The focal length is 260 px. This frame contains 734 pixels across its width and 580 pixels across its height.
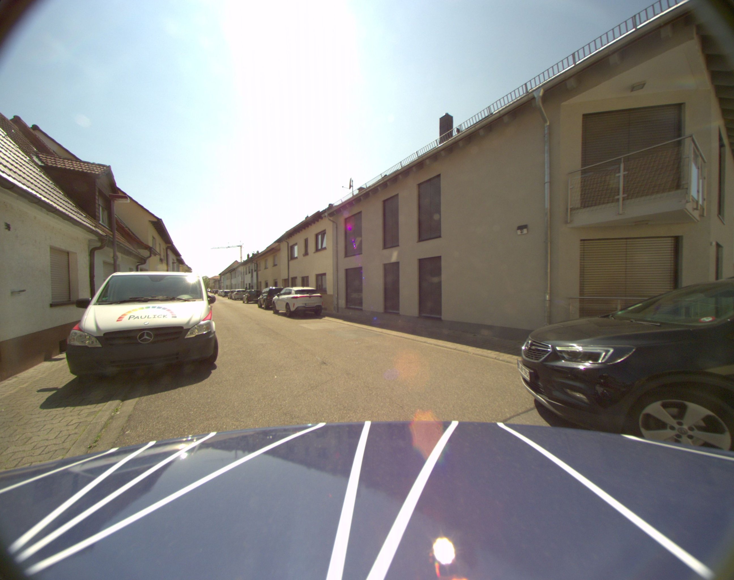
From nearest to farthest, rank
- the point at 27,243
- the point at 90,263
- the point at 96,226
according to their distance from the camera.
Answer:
1. the point at 27,243
2. the point at 90,263
3. the point at 96,226

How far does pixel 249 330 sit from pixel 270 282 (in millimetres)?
22624

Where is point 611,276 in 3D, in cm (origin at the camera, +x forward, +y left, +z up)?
(588, -555, 37)

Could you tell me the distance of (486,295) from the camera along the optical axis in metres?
7.53

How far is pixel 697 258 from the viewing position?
5.52 meters

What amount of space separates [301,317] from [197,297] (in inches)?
332

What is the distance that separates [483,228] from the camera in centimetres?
754

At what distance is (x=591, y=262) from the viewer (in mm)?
5999

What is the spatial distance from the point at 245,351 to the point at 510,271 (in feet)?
23.8

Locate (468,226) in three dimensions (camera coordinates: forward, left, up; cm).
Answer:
(793, -307, 205)

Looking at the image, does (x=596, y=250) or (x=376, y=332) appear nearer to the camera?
(x=596, y=250)

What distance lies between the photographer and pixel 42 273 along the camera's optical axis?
5491mm

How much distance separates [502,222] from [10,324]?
34.7ft

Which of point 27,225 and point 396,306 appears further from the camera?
point 396,306

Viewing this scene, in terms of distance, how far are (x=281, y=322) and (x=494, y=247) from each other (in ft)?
31.6

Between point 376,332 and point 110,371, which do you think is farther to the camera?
point 376,332

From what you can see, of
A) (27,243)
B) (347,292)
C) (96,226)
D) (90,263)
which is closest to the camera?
(27,243)

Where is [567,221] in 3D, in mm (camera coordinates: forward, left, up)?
(5885, -4554, 1636)

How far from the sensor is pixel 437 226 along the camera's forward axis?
909 centimetres

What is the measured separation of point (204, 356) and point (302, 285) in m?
16.7

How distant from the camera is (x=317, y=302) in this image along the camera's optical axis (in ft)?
44.5

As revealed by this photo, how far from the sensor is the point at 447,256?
8.64 meters

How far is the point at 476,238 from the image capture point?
304 inches
